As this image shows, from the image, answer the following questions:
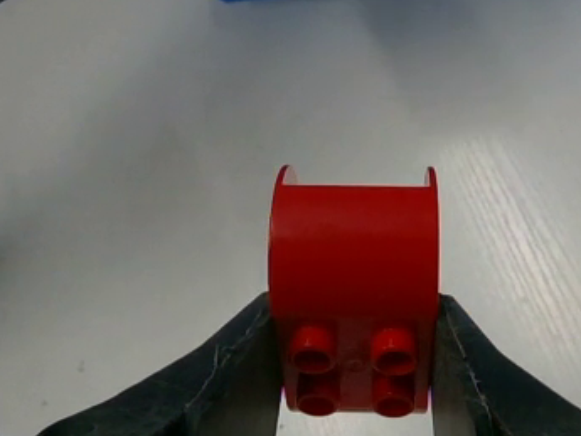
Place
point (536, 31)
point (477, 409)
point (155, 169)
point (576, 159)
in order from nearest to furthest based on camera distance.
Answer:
point (477, 409) < point (576, 159) < point (536, 31) < point (155, 169)

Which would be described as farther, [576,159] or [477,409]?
[576,159]

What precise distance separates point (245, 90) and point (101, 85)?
14.3cm

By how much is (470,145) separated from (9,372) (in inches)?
15.56

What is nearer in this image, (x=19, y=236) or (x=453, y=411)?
(x=453, y=411)

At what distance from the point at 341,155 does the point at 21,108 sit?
0.320 metres

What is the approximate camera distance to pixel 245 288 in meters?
0.486

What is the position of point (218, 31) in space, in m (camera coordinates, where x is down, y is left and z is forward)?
(-0.158, 0.059, 0.573)

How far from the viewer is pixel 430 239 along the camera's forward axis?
120 millimetres

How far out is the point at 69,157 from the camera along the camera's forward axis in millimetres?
593

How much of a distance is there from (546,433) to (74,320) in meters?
0.508

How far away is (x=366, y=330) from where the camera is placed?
0.414 feet

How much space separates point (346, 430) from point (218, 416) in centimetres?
35.6

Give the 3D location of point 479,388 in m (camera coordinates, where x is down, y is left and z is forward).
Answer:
(0.023, -0.026, 0.088)

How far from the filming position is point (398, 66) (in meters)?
0.493

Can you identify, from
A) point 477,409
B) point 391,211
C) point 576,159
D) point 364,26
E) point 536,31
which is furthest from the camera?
point 364,26

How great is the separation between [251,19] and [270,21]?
0.058 feet

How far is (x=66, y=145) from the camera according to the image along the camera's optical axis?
59.9 centimetres

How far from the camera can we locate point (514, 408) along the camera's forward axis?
0.080 metres

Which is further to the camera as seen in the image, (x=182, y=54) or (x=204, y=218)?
(x=182, y=54)

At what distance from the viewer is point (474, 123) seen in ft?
1.490

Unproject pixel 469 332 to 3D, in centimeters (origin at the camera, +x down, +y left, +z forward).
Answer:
(2.0, -3.2, 11.4)

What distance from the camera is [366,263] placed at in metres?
0.121
